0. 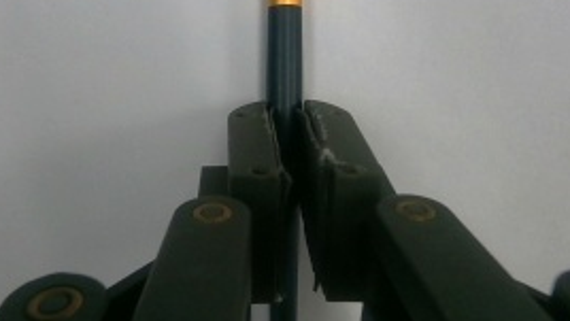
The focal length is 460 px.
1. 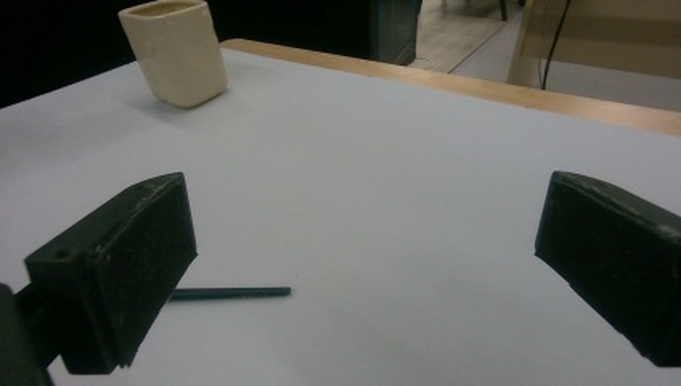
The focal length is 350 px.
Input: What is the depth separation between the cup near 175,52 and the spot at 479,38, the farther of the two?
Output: 230.7 centimeters
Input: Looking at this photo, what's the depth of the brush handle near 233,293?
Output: 22.4 centimeters
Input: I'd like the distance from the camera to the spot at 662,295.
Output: 6.2 centimeters
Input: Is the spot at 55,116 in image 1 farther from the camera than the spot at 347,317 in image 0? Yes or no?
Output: yes
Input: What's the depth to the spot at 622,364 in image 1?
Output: 17.4 centimeters
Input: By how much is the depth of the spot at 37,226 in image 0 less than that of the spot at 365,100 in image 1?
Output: 31.9 centimeters
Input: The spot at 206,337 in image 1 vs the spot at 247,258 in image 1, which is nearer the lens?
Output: the spot at 206,337 in image 1
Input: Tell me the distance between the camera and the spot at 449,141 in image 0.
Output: 11.5 centimeters
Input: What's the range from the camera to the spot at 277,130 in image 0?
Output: 9.7 centimeters
